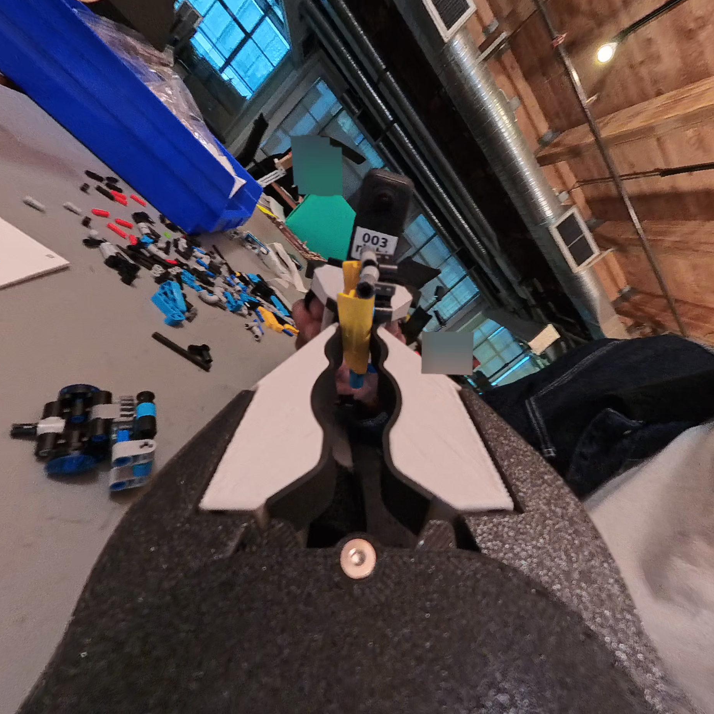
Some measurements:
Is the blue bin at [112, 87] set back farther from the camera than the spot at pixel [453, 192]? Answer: No
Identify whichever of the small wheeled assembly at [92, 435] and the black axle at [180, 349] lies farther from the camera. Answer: black axle
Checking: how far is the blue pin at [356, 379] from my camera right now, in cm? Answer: 14.9
